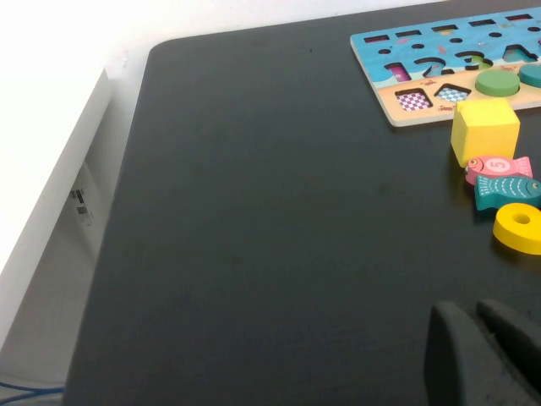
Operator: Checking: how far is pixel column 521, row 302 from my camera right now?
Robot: 28.3 cm.
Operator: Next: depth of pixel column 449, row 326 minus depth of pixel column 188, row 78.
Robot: -44.4 cm.
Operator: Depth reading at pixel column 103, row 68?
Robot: 63.3 cm.
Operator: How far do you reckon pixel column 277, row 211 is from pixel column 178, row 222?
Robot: 7.0 cm.
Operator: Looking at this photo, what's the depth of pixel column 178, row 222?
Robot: 36.3 cm.
